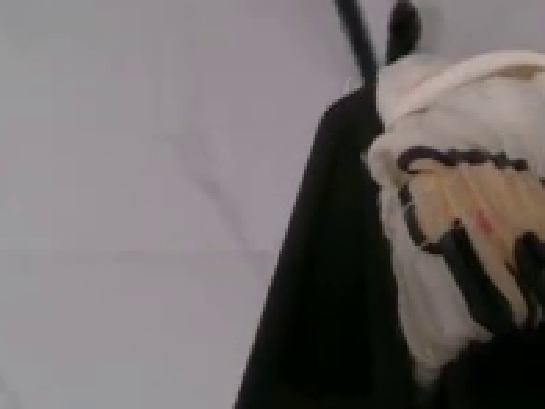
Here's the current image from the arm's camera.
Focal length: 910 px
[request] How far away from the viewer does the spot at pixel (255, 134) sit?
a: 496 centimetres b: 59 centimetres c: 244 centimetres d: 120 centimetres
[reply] d: 120 centimetres
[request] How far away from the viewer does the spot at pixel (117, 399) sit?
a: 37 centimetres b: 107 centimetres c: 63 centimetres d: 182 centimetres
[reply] b: 107 centimetres
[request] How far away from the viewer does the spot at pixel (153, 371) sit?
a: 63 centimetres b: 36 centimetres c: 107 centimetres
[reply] c: 107 centimetres
